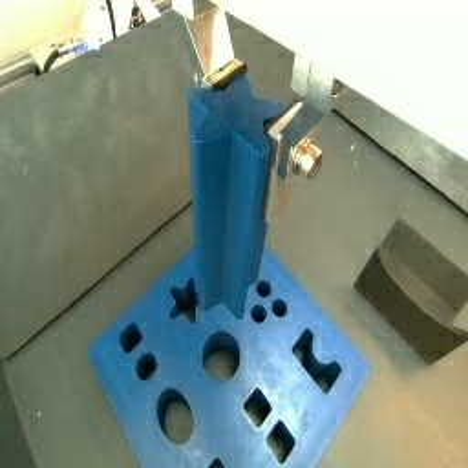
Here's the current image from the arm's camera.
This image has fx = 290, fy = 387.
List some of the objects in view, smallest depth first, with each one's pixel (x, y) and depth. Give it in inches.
1. blue board with holes: [271, 386]; 12.1 in
2. dark gray curved block: [421, 293]; 15.9 in

